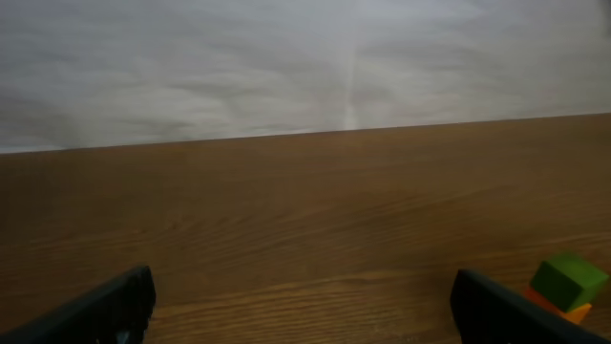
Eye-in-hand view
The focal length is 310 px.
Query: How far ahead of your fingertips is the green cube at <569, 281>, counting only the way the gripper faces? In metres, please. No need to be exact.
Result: I'd say 0.09 m.
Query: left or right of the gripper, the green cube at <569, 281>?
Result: Right, as far as I can tell.
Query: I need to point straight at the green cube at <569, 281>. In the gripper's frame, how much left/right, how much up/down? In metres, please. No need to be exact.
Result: The alignment correction needed for the green cube at <569, 281> in the tool frame is 0.18 m to the right and 0.08 m down.
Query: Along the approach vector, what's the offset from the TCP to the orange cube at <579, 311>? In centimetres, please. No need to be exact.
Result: It's 9 cm.
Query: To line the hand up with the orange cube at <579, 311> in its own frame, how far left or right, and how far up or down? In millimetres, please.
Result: Move 198 mm to the right and 112 mm down.
